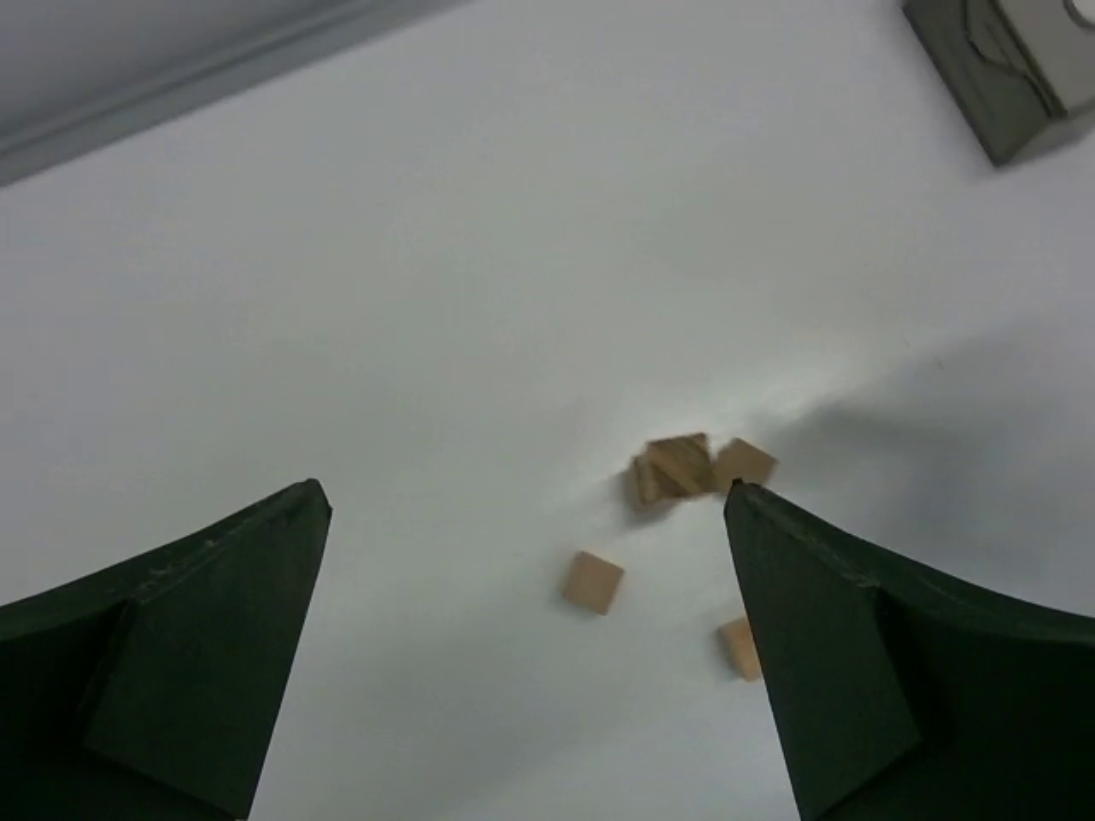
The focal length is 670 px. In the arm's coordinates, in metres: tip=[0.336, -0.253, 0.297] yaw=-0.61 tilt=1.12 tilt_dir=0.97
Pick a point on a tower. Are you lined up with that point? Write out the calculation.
Tower: pixel (676, 466)
Spot straight below the gripper: (553, 551)
Offset right in the image ≈ 0.067 m
Offset up in the image ≈ 0.039 m
Image right, in the arm's axes = (cos(yaw), sin(yaw)) = (cos(-0.61), sin(-0.61)) = (0.820, -0.573)
Image up, in the arm's axes = (-sin(yaw), cos(yaw)) = (0.573, 0.820)
Move = offset right * image right + offset up * image up = 0.067 * (0.820, -0.573) + 0.039 * (0.573, 0.820) = (0.077, -0.006) m
Goal = tip + move = (0.336, -0.253) + (0.077, -0.006) = (0.413, -0.259) m
Length of the move = sqrt(0.077^2 + (-0.006)^2) = 0.077 m
Lined up (within 0.02 m)? 0.077 >= 0.02, so no
